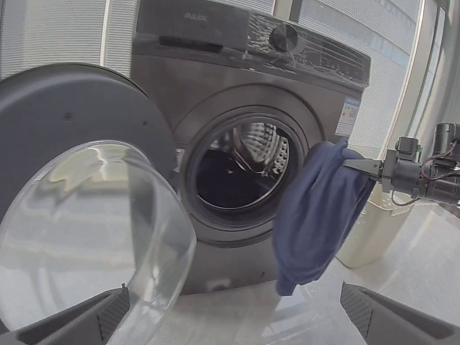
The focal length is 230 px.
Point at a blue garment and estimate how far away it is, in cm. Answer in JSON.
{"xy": [319, 210], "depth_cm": 42.0}
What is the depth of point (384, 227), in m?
0.851
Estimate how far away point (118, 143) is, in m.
0.265
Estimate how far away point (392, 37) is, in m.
1.420
